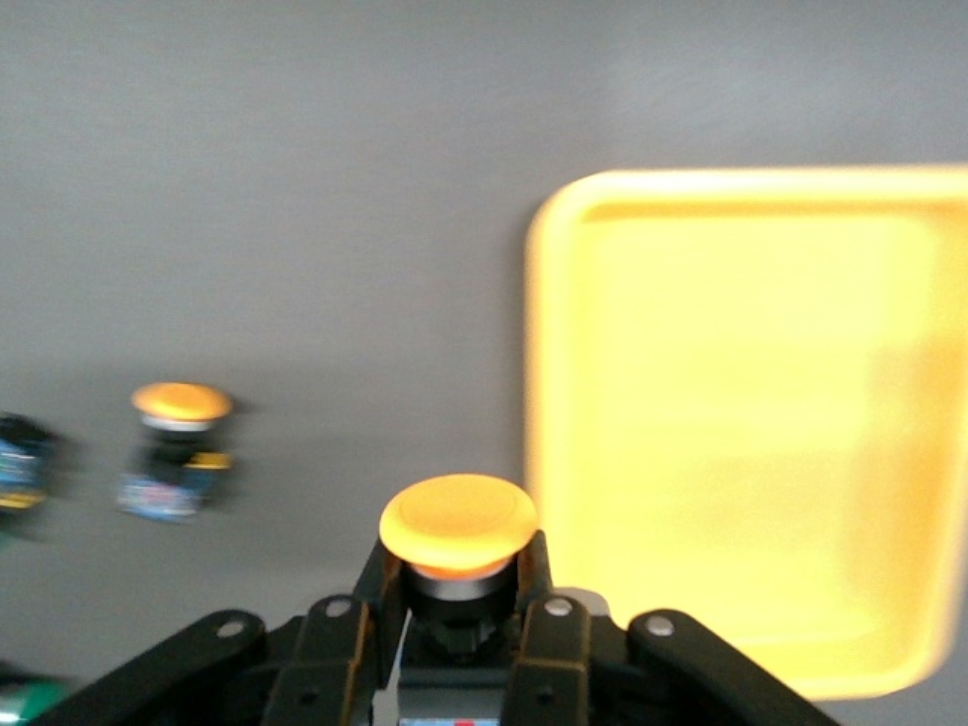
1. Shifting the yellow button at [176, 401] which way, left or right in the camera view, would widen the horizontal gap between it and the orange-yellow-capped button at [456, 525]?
left
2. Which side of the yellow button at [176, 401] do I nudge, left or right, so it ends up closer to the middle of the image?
left
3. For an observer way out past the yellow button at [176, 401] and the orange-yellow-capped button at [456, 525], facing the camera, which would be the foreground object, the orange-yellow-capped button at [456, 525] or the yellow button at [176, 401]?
the yellow button
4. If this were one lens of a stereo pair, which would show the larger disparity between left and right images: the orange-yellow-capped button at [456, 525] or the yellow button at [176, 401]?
the orange-yellow-capped button
